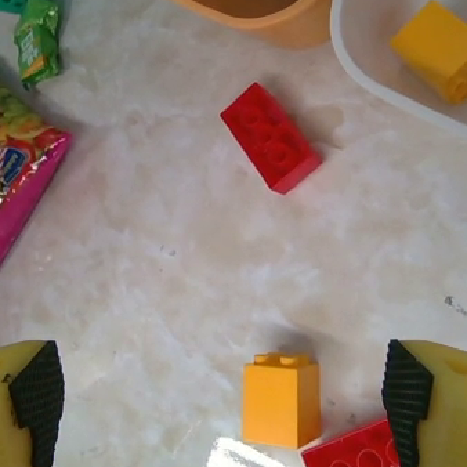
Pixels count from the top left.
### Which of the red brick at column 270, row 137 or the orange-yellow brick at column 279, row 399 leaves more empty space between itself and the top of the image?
the orange-yellow brick

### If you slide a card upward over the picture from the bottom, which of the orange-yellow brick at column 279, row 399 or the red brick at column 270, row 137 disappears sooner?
the orange-yellow brick

